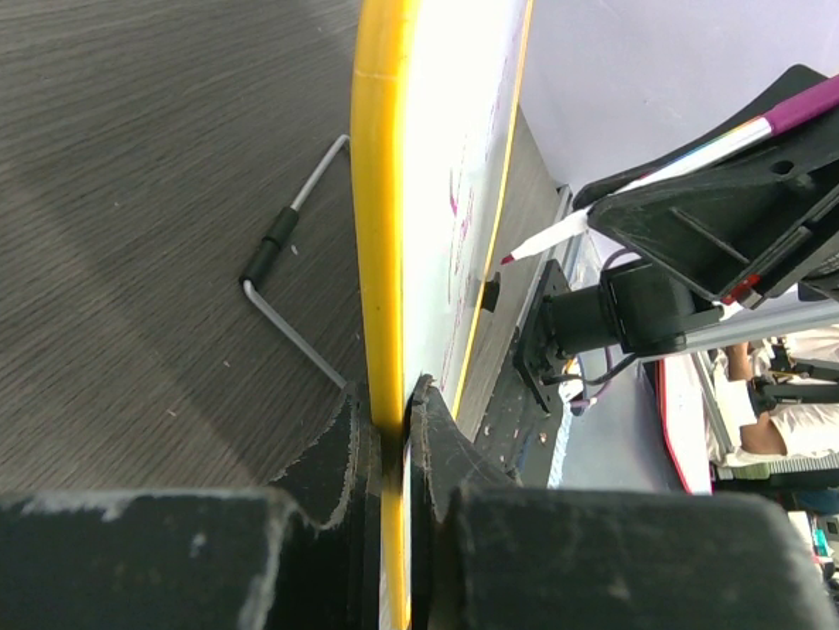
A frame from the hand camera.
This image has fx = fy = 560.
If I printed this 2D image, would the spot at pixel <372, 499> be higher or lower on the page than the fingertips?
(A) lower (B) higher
A
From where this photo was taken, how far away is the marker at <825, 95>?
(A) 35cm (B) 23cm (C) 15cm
B
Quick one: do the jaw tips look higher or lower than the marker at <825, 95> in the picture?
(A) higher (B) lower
B
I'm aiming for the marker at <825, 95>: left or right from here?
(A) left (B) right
B
